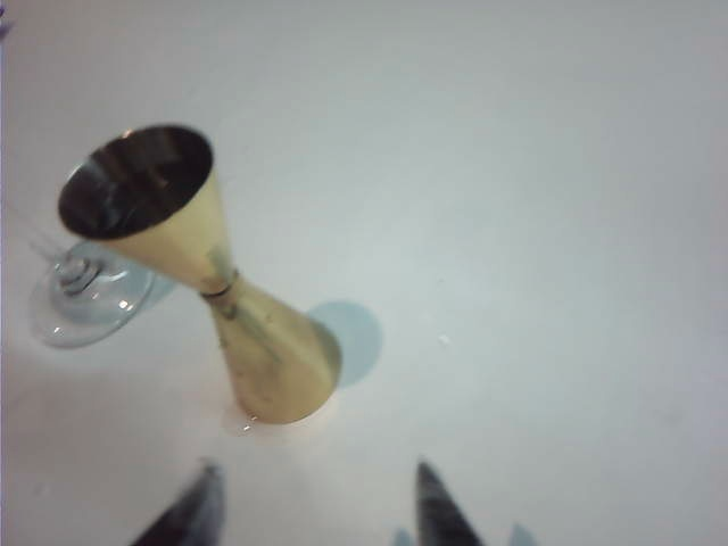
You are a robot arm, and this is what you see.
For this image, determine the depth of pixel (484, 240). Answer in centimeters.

about 25.5 cm

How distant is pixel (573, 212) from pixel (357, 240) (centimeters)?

about 10.9 cm

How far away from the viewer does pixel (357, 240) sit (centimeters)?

about 27.2 cm

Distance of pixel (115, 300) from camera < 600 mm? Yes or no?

yes

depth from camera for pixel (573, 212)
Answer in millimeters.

about 254 mm

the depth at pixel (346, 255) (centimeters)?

about 26.8 cm

